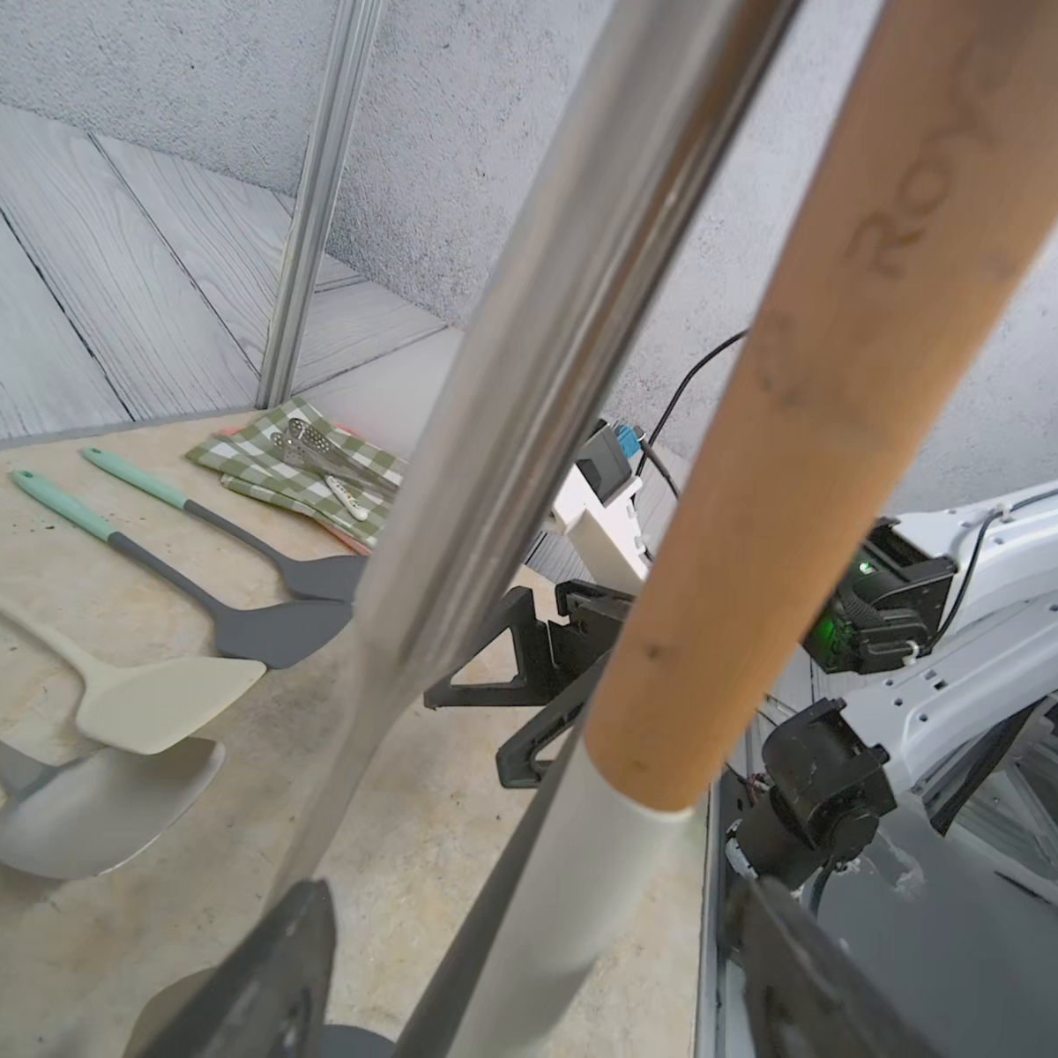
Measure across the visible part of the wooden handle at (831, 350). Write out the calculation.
True size: about 2.1 cm
Endpoints: (760, 307), (937, 415)
Size in the image = sqrt((937 - 760)^2 + (415 - 307)^2) = 207 px
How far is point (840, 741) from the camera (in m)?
0.44
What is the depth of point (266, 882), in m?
0.33
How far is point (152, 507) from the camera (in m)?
0.54
